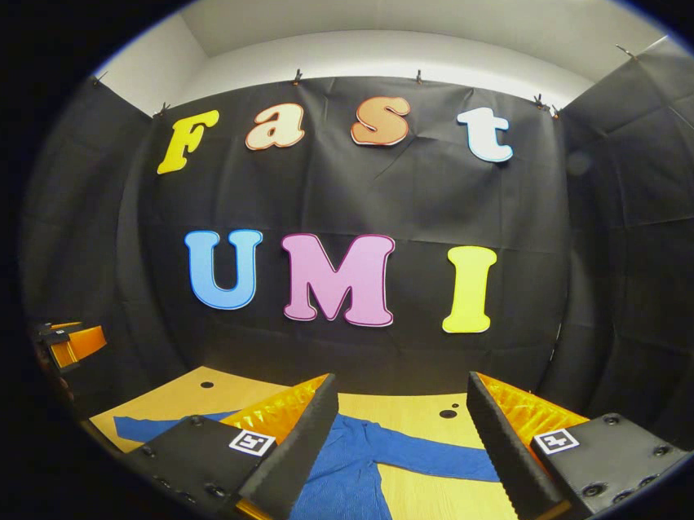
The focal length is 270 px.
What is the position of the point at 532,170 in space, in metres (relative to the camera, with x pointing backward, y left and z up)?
(-0.709, -0.636, 0.375)

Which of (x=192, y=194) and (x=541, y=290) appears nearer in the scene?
(x=541, y=290)

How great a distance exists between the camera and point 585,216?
24.28 inches

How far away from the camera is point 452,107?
2.461 feet

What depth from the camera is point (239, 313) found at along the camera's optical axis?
88.1 cm

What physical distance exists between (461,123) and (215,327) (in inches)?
49.06

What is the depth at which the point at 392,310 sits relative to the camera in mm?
785

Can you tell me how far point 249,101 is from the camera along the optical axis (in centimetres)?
85.0

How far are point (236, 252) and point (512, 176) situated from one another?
0.998 meters

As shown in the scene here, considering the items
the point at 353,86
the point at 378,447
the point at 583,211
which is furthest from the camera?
the point at 353,86

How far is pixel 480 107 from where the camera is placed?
73.0cm

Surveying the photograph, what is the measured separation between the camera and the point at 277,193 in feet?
2.737

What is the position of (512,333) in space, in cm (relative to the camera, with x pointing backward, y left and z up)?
(-72.8, -55.1, -29.0)

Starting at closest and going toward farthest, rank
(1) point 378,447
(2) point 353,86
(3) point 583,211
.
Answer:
(1) point 378,447 < (3) point 583,211 < (2) point 353,86

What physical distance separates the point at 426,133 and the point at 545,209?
516mm

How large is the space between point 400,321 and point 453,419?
0.392 meters

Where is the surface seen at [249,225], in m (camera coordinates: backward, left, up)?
(-0.857, 0.342, 0.133)

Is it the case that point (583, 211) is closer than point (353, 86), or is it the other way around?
point (583, 211)

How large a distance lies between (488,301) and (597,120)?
91.3 cm

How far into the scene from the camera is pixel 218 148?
2.857 ft

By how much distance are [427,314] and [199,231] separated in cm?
89.2

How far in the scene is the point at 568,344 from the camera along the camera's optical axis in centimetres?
63.6
